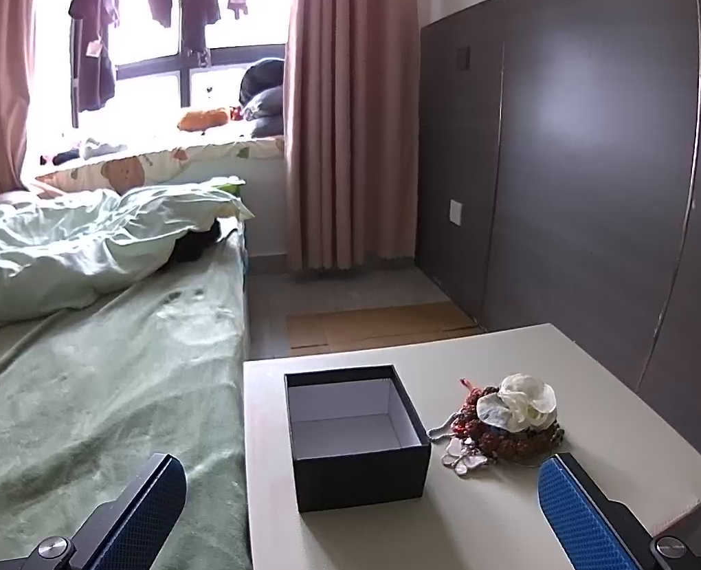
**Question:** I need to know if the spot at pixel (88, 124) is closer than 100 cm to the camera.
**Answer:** No

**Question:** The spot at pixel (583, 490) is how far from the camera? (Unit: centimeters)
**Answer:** 8.0

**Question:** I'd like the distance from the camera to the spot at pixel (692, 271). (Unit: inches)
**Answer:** 23.7

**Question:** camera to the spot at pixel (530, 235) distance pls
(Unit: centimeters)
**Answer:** 113.9

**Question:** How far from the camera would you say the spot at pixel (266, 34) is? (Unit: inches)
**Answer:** 91.2

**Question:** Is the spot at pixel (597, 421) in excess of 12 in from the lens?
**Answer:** Yes

